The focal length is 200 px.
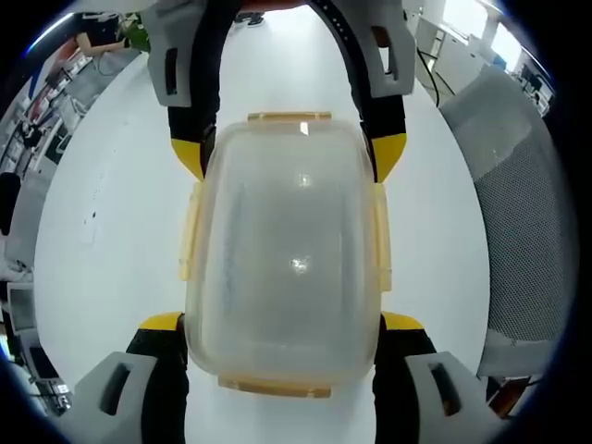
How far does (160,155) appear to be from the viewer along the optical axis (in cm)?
22.8

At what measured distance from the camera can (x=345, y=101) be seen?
228 mm

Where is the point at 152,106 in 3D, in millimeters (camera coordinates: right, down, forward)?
(-297, -252, 284)

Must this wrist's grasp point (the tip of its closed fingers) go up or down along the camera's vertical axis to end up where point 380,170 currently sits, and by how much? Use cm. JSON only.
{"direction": "up", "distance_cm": 8.3}

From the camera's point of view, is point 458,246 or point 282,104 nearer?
point 458,246

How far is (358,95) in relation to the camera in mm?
74

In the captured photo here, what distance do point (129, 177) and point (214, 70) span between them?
267mm

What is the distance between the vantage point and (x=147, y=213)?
0.20 meters

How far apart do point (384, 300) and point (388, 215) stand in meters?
0.08

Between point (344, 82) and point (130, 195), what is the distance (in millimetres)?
370

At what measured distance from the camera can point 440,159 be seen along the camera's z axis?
191 mm

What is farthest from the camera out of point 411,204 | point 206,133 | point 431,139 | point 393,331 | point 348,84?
point 348,84

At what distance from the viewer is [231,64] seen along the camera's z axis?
0.30m

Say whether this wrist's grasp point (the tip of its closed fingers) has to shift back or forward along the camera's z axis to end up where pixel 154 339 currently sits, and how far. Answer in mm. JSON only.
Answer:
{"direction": "back", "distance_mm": 63}

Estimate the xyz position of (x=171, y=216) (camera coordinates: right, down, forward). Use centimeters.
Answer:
(-13.6, -0.9, 19.5)

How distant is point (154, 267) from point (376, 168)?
0.23 m

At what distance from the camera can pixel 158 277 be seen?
0.17 meters

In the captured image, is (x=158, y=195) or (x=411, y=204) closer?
(x=411, y=204)

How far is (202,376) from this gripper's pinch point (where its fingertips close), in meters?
0.14

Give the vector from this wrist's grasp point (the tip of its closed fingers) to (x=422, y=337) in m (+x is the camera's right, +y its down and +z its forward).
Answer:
(0.066, 0.004, -0.057)

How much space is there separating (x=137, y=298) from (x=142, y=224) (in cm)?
9.3

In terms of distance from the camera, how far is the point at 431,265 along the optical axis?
0.16 m

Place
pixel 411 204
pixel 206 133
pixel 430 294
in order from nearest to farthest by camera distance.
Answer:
1. pixel 206 133
2. pixel 430 294
3. pixel 411 204

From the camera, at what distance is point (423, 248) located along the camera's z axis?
0.16m

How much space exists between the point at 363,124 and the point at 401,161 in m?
0.14

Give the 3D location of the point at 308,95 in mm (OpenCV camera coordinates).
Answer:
(26, -183, 236)

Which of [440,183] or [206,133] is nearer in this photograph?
[206,133]
